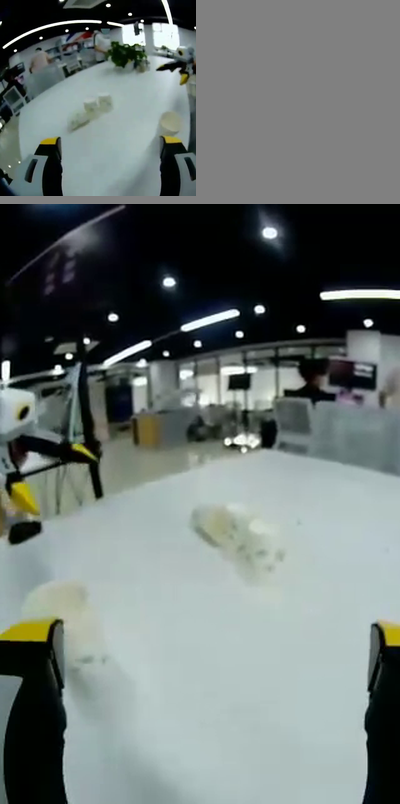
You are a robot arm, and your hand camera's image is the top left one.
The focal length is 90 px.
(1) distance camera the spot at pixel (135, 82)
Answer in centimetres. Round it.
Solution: 56
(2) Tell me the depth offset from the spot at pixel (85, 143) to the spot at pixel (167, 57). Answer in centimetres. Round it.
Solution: 171
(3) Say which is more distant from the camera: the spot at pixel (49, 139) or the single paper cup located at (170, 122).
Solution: single paper cup located at (170, 122)
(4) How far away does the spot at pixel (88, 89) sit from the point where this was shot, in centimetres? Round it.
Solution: 61
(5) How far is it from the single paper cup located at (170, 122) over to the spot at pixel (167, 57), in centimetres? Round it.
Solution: 315
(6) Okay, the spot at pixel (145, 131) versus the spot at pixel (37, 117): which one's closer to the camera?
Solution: spot at pixel (145, 131)
